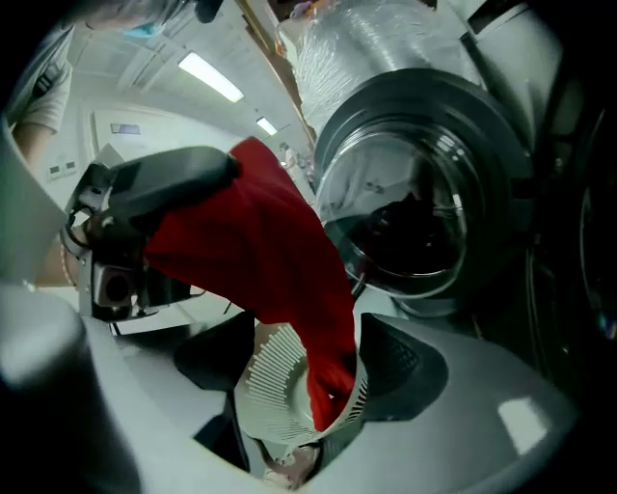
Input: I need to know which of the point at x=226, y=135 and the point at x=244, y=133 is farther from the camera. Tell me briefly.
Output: Farther: the point at x=244, y=133
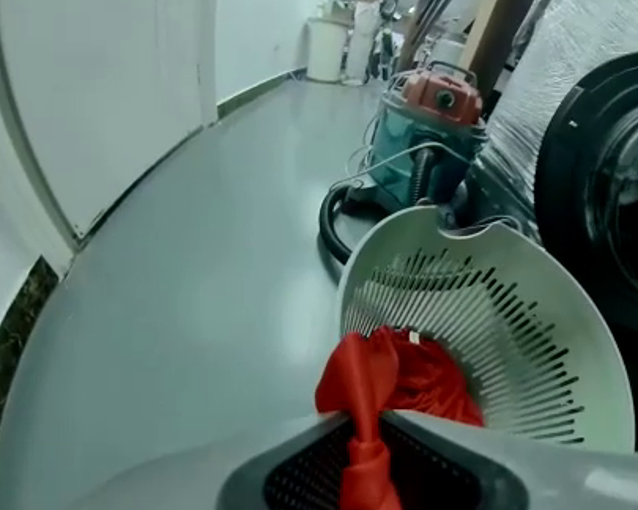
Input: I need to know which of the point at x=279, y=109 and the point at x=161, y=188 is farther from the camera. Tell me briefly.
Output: Farther: the point at x=279, y=109
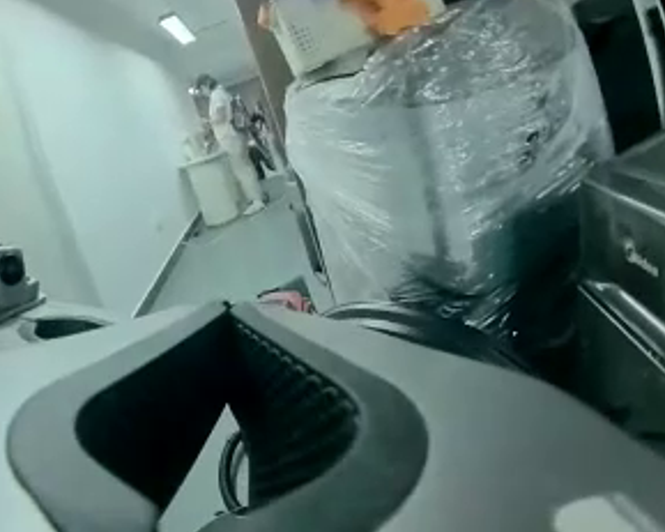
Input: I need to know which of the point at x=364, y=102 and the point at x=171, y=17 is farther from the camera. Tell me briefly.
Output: Farther: the point at x=171, y=17
